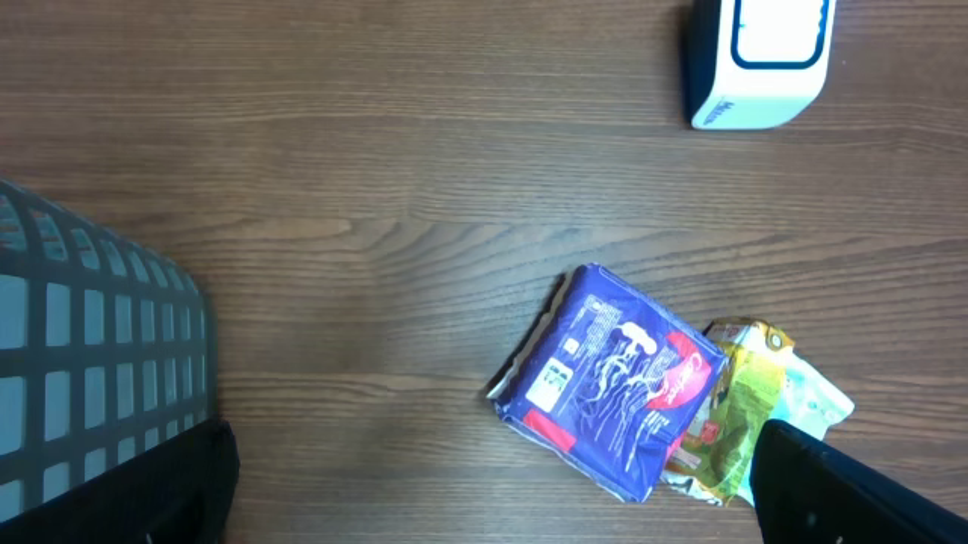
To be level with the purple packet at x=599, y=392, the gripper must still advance twenty centimetres.
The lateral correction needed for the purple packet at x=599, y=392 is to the right.
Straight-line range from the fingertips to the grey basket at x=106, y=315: twenty-three centimetres.
